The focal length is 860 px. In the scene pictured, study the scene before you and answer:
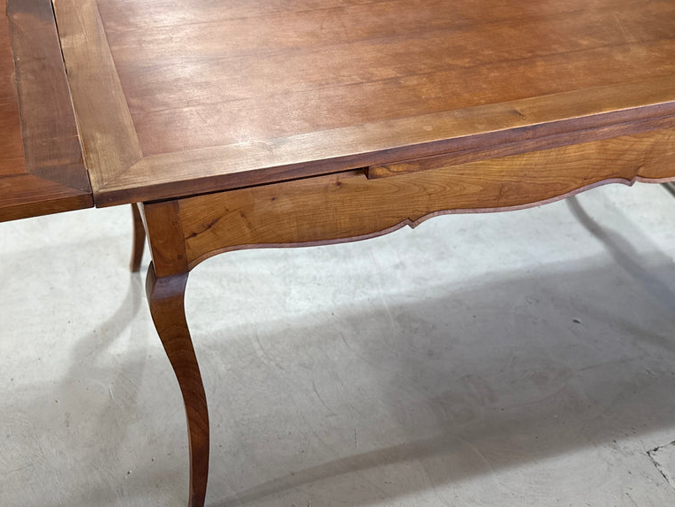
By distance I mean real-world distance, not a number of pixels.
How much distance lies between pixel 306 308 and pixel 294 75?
90 cm

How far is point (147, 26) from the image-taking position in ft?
5.57

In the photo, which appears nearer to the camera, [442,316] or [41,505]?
[41,505]

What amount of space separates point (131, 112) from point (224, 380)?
2.82 feet

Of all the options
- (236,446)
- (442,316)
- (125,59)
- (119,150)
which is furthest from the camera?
(442,316)

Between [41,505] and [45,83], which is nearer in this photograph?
[45,83]

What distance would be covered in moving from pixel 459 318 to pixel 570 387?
0.35 metres

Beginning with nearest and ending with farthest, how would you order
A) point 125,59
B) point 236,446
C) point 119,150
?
1. point 119,150
2. point 125,59
3. point 236,446

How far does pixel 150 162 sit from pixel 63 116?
213 mm

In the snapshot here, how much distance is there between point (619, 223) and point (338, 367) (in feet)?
3.47

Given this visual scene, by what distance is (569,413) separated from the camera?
79.0 inches

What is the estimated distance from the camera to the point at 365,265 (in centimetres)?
247

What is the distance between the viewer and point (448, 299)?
2340 mm

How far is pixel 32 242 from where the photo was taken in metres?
2.57

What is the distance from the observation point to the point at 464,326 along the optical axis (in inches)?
88.6

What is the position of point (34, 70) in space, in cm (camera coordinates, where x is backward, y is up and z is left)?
(-156, 32, 54)

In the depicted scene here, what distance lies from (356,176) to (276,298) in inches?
38.9

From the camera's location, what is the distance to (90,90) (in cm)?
149

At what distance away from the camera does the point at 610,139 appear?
1522 mm

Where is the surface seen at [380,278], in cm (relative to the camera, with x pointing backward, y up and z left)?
(-242, -7, -12)

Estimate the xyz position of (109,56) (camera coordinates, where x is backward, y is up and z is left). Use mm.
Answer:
(-1598, 357, 416)

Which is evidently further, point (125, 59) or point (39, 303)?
point (39, 303)

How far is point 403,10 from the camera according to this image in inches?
69.8
